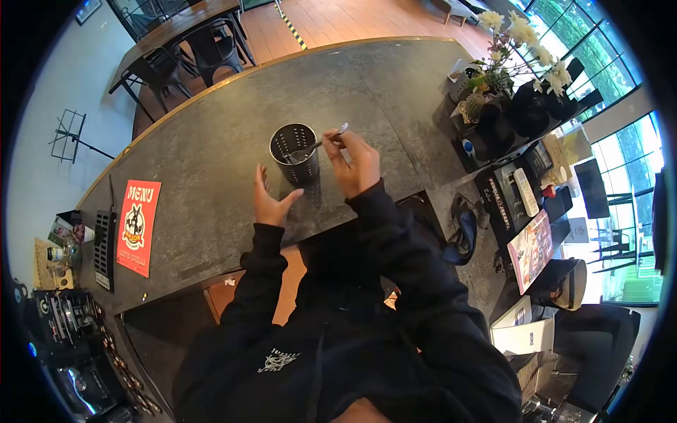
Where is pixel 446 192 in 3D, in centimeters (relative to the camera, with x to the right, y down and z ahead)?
(28.6, -7.3, 52.3)

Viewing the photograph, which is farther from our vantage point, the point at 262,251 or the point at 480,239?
the point at 480,239

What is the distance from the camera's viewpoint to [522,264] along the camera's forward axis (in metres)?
0.397

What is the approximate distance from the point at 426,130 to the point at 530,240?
424mm

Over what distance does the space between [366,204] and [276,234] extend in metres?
0.189

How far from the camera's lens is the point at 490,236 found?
1.662ft

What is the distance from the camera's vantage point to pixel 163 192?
49.2 centimetres

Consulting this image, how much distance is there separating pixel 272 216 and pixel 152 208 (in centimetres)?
45.5

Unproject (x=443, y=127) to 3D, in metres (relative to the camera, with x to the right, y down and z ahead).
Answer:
(0.311, -0.276, 0.548)

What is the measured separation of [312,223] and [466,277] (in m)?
0.435

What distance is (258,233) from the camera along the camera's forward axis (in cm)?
39.1

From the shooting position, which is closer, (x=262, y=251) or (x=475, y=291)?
(x=262, y=251)

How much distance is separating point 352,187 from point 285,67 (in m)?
0.549

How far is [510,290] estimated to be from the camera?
0.490 metres

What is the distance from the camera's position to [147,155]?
0.486 metres

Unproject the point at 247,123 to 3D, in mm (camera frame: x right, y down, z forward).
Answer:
(-255, -272, 529)

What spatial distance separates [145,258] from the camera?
1.498 feet

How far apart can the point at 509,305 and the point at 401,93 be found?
0.746 metres

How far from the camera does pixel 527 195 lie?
407 millimetres

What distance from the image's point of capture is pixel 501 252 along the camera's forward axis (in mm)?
502
